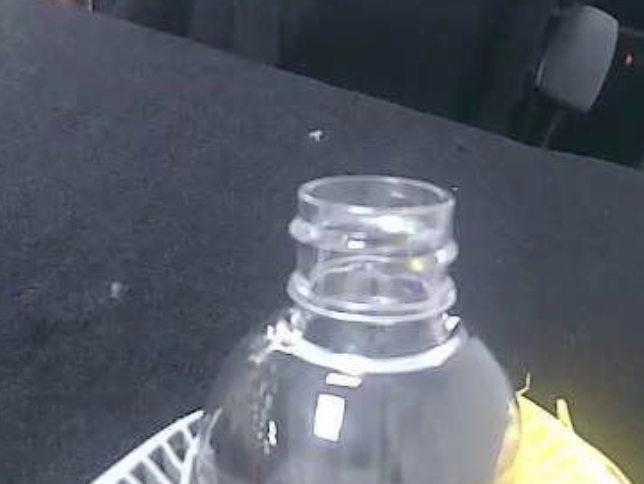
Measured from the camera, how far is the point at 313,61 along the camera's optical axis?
26.25 inches

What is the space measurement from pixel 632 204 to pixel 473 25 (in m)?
0.267

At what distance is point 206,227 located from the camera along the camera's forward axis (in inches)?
13.72

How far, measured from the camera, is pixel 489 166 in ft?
1.402

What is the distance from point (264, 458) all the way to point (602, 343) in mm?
263

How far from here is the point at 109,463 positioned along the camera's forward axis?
248mm

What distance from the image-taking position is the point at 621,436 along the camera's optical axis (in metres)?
0.290

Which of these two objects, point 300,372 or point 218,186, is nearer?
point 300,372

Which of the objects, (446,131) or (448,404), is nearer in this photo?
(448,404)

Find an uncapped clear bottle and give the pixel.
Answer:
[364,379]

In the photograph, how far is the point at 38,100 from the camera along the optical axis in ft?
1.343

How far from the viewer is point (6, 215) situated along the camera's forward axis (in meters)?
0.336

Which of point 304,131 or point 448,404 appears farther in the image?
point 304,131

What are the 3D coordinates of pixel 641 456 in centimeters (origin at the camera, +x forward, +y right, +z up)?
(28.4, 11.4, -7.6)

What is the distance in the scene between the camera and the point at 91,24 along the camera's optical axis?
0.487 meters

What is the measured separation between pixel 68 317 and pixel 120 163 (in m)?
0.104

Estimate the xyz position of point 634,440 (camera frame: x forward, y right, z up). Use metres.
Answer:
(0.290, 0.113, -0.072)

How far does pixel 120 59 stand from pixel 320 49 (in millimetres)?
235
